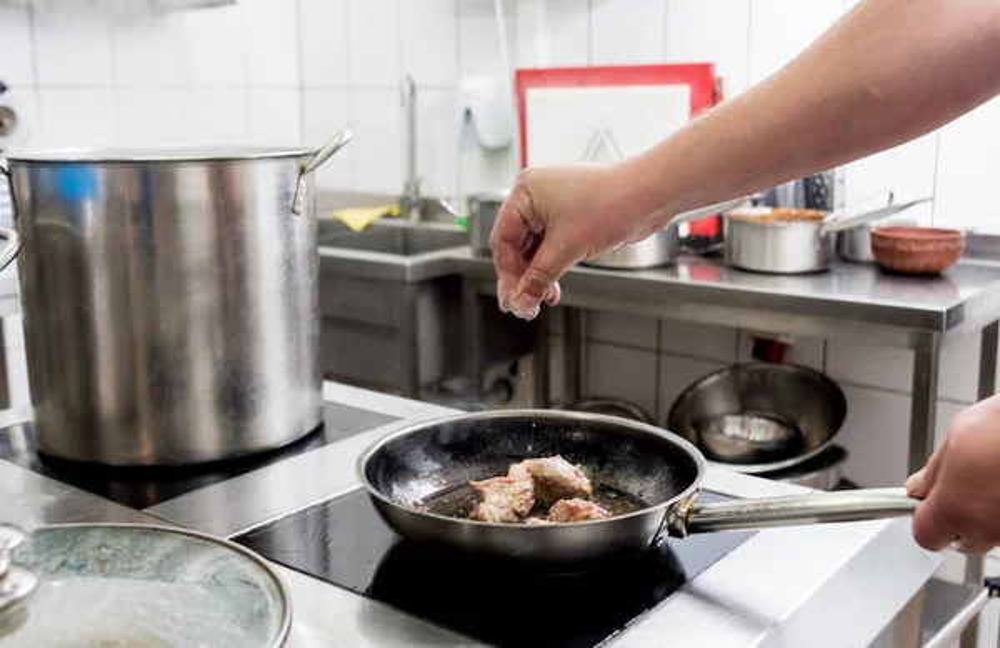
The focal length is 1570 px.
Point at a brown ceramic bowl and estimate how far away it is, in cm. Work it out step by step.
Pixel: (917, 249)
Opposite edges: (872, 247), (962, 250)
Size in the image = sqrt((962 - 872)^2 + (250 - 247)^2) = 90 px
Real size ≈ 14.0 cm
Depth = focal length * real size / size in the image = 1570 * 14.0 / 90 = 244.2 cm
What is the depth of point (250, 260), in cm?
158.1
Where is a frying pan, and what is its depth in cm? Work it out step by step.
Pixel: (617, 480)
Opposite edges: (362, 475), (912, 510)
Size in the image = sqrt((912 - 362)^2 + (510 - 475)^2) = 551 px
Real size ≈ 52.2 cm
Depth = focal length * real size / size in the image = 1570 * 52.2 / 551 = 148.7 cm
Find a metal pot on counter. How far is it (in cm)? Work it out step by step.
Pixel: (794, 235)
Opposite edges: (725, 249), (930, 199)
Size in the image = sqrt((930 - 725)^2 + (249 - 199)^2) = 211 px
Real size ≈ 33.6 cm
Depth = focal length * real size / size in the image = 1570 * 33.6 / 211 = 250.0 cm
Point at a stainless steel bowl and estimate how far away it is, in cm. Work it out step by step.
Pixel: (765, 400)
Opposite edges: (670, 412), (845, 410)
Size in the image = sqrt((845 - 670)^2 + (412 - 410)^2) = 175 px
Real size ≈ 29.8 cm
Depth = focal length * real size / size in the image = 1570 * 29.8 / 175 = 267.3 cm
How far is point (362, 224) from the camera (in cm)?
326.8
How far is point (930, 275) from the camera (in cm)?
246.1
